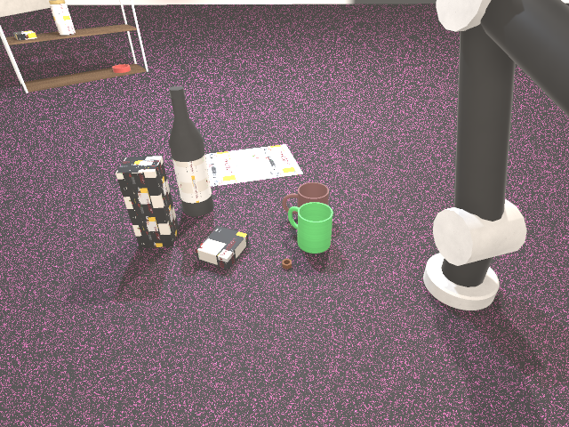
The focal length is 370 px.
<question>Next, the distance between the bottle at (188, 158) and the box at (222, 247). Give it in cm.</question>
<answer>Approximately 21.7 cm.</answer>
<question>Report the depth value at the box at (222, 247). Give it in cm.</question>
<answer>Approximately 76.1 cm.</answer>
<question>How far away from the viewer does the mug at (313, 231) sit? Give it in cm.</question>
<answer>Approximately 75.3 cm.</answer>
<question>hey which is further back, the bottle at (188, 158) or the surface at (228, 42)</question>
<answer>The surface at (228, 42).</answer>
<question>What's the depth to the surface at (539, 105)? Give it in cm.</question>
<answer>Approximately 150.1 cm.</answer>
